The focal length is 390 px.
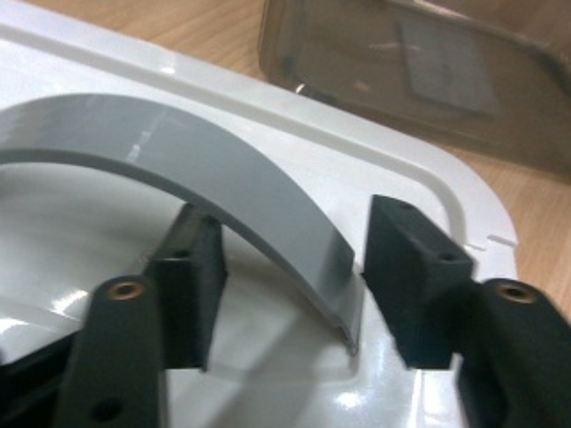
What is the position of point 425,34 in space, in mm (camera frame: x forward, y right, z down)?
(235, 83, -107)

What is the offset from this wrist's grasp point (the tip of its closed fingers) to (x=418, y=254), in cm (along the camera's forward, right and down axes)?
(-3.9, 2.3, 0.0)

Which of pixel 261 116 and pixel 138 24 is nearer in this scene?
pixel 261 116

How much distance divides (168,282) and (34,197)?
0.06 m

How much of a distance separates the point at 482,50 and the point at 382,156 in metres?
0.14

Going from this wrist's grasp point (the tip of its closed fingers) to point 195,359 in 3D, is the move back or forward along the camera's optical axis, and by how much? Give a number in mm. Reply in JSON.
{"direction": "back", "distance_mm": 42}

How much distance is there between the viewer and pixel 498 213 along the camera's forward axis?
158mm

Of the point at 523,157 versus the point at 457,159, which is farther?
the point at 523,157

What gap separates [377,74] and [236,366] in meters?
0.16

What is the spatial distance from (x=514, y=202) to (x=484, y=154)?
0.086 feet

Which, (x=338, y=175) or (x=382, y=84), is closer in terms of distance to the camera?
(x=338, y=175)

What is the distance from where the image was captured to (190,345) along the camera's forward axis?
0.232ft

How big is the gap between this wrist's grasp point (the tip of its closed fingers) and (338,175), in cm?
4.4

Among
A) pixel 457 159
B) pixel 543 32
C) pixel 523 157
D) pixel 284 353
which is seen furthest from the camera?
pixel 543 32

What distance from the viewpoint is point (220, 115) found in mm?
149

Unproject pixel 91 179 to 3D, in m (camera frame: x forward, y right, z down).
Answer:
(0.103, -0.053, -0.010)

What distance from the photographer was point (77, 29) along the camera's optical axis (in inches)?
5.99

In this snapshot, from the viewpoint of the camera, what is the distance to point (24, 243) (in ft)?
0.30

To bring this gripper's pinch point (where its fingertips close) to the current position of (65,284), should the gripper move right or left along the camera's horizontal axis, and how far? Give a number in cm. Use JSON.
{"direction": "left", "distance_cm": 5.5}

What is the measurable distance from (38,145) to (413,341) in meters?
0.08

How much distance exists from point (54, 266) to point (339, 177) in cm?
9.9

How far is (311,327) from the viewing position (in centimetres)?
10.1

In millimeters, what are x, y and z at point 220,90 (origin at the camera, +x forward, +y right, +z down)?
(154, -26, -50)

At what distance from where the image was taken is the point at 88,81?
14.3 cm

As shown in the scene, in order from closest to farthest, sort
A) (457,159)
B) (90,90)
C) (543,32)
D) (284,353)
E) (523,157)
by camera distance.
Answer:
(284,353) < (90,90) < (457,159) < (523,157) < (543,32)

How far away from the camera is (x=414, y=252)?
0.08 metres

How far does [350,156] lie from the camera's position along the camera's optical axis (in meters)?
0.15
